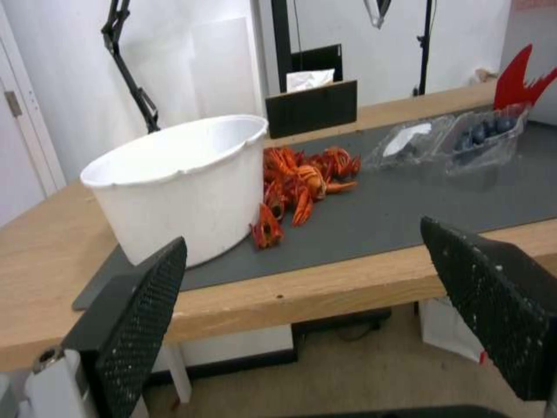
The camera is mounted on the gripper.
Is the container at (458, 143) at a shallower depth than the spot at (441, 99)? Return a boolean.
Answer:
true
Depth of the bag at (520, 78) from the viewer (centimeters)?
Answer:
Estimated at 50.2 cm.
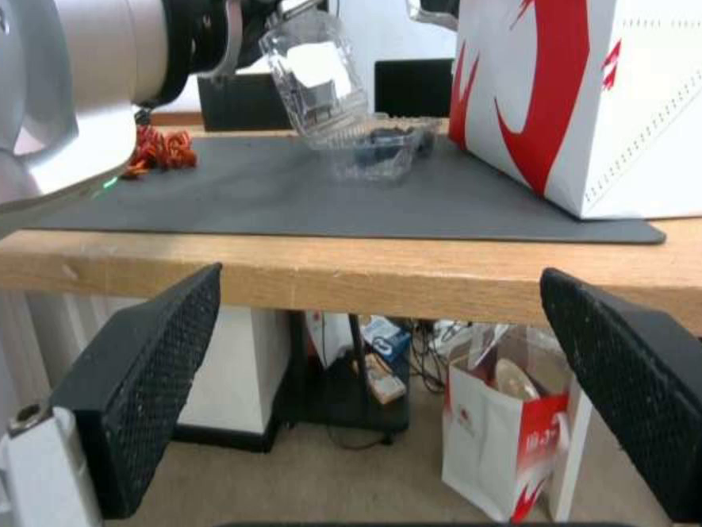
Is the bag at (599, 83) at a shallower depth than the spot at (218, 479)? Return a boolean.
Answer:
true
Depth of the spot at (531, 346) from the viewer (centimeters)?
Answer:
Estimated at 103.5 cm.
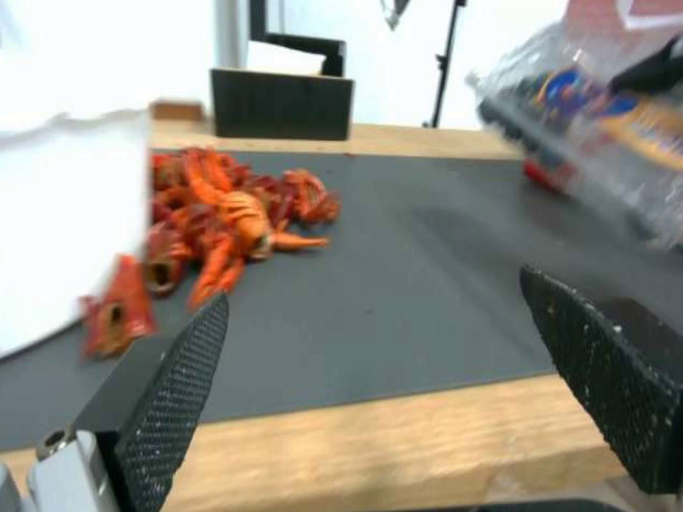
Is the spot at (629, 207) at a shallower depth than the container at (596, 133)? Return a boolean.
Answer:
true
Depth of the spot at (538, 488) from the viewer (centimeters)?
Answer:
Estimated at 16.6 cm.
